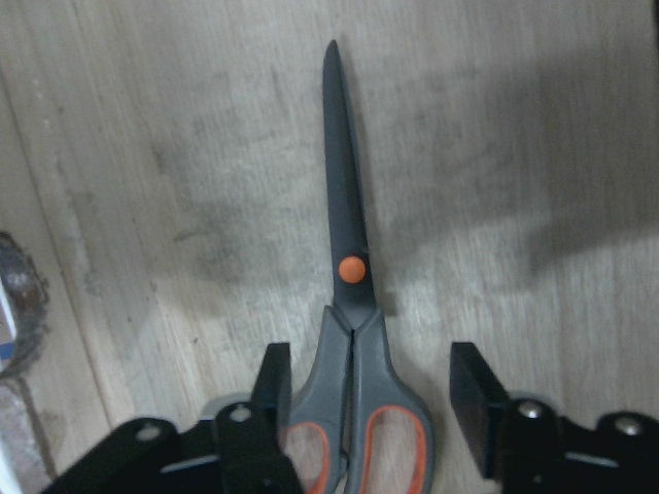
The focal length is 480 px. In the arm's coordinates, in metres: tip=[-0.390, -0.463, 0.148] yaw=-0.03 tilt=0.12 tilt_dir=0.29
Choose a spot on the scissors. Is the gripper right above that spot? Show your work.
Scissors: at (349, 309)
Spot straight below the gripper: (362, 337)
Error right in the picture ≈ -0.005 m
Error up in the picture ≈ 0.010 m
Picture right, in the arm's axes = (cos(yaw), sin(yaw)) = (cos(-0.03), sin(-0.03)) = (1.000, -0.030)
Picture up, in the arm's axes = (-sin(yaw), cos(yaw)) = (0.030, 1.000)
Move = error right · picture right + error up · picture up = -0.005 · (1.000, -0.030) + 0.010 · (0.030, 1.000) = (-0.005, 0.010) m
Goal = tip + move = (-0.390, -0.463) + (-0.005, 0.010) = (-0.395, -0.453) m
Distance to move = √((-0.005)² + 0.010²) = 0.011 m
Lined up (within 0.02 m)? 0.011 < 0.02, so yes
